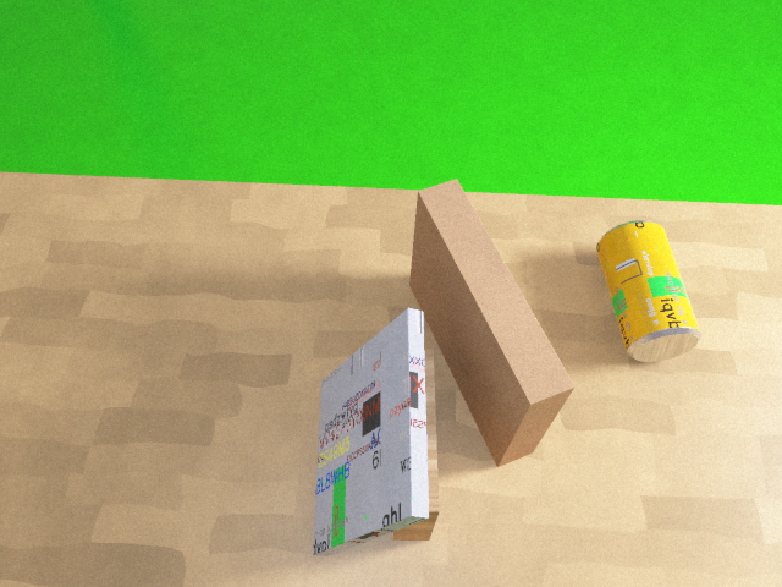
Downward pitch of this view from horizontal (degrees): 60 deg
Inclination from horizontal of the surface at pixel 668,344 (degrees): 90 deg
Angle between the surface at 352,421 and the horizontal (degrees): 62 deg
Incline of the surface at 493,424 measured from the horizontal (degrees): 90 deg
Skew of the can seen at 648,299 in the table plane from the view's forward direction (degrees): 8 deg
